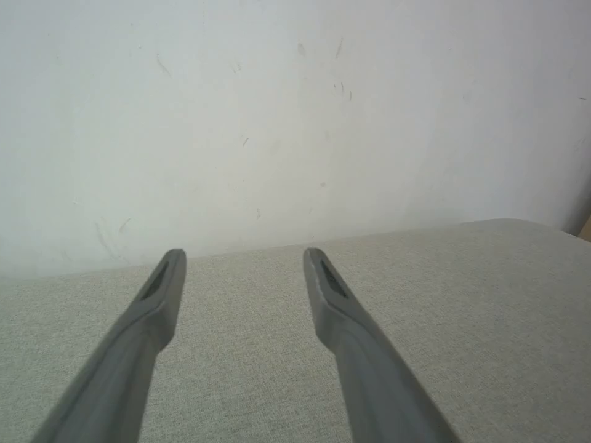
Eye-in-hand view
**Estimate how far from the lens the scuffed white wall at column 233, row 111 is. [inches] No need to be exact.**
18

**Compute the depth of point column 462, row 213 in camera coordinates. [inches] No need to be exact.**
31

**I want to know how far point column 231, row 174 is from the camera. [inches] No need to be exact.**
19

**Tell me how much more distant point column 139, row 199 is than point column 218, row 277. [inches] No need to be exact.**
4

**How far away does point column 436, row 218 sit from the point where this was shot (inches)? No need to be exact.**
30

